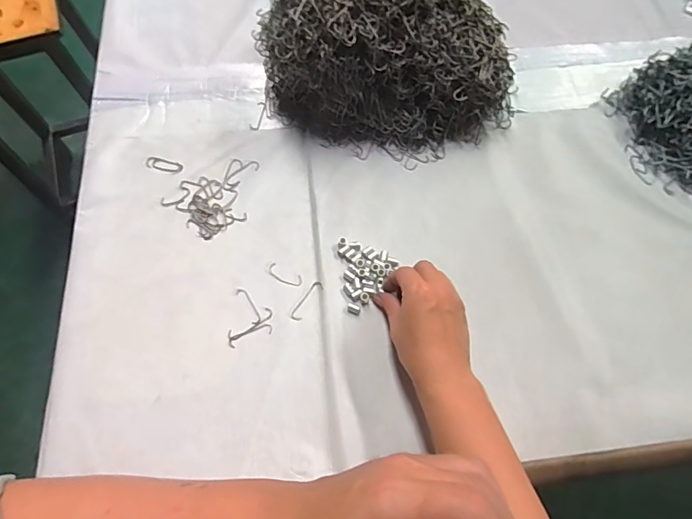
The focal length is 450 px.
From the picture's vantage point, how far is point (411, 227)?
0.489 metres

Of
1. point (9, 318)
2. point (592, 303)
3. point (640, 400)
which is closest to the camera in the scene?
point (640, 400)

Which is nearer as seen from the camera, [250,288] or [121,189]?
[250,288]

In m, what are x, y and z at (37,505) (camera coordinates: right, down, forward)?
(-0.173, 0.138, 0.253)

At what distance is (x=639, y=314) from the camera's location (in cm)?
45.1

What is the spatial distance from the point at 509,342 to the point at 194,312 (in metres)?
0.308

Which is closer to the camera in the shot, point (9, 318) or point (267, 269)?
point (267, 269)

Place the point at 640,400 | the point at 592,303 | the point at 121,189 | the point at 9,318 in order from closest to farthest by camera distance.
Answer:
the point at 640,400
the point at 592,303
the point at 121,189
the point at 9,318

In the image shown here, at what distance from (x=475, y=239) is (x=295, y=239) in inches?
7.53

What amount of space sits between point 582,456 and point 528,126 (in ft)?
1.188

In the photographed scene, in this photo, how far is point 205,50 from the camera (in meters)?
0.595

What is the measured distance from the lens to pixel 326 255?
46.9 cm

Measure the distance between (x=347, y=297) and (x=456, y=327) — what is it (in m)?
0.116

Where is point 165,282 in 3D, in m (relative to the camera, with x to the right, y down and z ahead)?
(-0.182, 0.023, 0.455)

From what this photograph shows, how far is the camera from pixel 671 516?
103.0 cm

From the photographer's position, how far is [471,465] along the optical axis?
24.1 cm

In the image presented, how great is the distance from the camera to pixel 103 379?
1.387 ft

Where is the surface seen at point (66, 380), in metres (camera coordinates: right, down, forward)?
(-0.263, 0.113, 0.424)

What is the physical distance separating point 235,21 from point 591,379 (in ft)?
2.011

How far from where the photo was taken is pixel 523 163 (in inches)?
20.34

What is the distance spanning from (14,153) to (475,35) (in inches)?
56.81

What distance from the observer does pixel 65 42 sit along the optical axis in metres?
0.911

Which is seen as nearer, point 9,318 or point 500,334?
point 500,334
